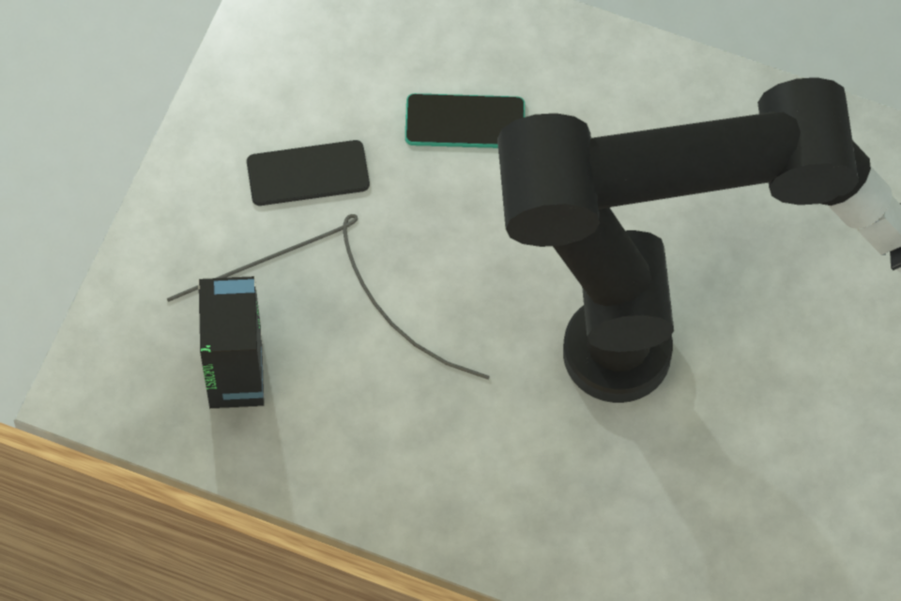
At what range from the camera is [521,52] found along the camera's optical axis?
368.1 centimetres

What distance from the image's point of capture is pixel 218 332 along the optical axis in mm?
3333

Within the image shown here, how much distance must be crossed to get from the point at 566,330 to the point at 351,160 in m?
0.355

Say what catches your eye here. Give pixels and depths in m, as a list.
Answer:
- phone (459,119): 3.630 m

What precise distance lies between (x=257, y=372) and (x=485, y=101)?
498mm

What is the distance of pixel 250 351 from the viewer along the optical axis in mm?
3328

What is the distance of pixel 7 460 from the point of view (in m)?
3.013

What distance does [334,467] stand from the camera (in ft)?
11.285

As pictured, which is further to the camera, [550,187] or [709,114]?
[709,114]

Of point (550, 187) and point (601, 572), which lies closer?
point (550, 187)

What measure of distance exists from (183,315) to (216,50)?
368 mm

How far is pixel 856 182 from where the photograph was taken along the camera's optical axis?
3219 millimetres

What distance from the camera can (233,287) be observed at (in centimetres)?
335.8

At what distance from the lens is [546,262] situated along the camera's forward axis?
3.556 meters

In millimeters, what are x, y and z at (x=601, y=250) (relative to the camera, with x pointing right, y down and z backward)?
(163, -54, -3169)

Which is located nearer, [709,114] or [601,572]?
[601,572]

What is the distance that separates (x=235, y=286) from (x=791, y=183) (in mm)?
649

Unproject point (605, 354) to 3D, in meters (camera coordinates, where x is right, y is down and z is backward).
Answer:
(0.182, 0.063, -3.424)
